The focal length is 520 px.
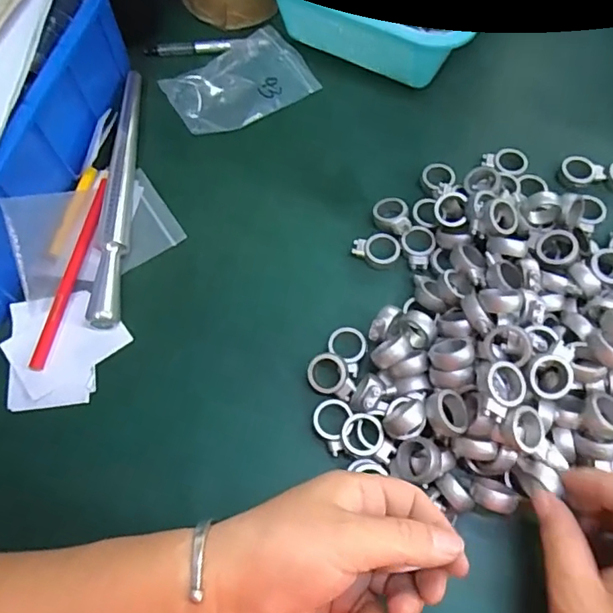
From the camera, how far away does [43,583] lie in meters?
0.231

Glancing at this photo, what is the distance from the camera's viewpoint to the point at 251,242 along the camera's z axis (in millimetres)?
389

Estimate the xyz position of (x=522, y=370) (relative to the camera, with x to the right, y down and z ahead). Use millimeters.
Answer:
(125, 37, 303)

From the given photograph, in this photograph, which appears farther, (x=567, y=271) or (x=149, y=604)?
(x=567, y=271)

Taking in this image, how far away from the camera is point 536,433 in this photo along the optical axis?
0.297 meters

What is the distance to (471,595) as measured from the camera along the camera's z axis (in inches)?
11.80

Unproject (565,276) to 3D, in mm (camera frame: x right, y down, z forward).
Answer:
(174, -20, 351)

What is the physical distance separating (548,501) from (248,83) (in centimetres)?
38.3

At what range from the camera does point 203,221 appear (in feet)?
1.317

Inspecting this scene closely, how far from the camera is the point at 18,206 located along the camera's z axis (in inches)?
13.88

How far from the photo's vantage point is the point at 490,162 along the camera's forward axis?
0.414m

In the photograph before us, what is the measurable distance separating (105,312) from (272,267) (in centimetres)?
12.0

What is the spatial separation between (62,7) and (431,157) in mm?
298

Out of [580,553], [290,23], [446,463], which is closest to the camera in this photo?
[580,553]

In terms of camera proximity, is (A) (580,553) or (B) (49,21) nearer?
(A) (580,553)

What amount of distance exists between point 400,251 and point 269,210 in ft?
0.343

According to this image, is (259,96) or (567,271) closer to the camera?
(567,271)

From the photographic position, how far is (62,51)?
1.189ft

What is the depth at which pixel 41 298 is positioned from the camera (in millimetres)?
365

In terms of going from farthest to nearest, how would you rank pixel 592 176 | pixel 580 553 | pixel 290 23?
pixel 290 23 → pixel 592 176 → pixel 580 553

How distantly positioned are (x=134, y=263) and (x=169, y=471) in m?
0.157

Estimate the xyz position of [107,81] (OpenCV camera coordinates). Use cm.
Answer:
(-16.6, -18.8, 43.7)

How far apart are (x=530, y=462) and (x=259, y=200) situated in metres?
0.262
